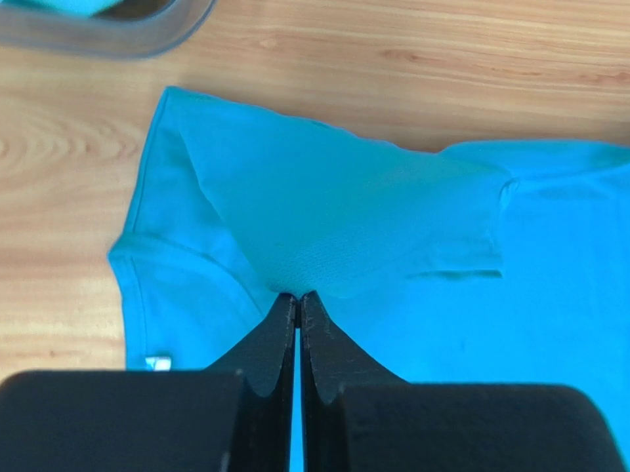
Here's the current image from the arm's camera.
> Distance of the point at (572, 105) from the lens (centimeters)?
28.3 centimeters
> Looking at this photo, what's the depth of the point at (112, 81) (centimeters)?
23.7 centimeters
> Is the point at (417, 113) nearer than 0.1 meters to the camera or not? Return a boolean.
false
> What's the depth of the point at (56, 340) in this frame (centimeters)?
25.4 centimeters
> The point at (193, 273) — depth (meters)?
0.253 meters
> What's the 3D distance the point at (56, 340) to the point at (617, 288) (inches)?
14.7 inches
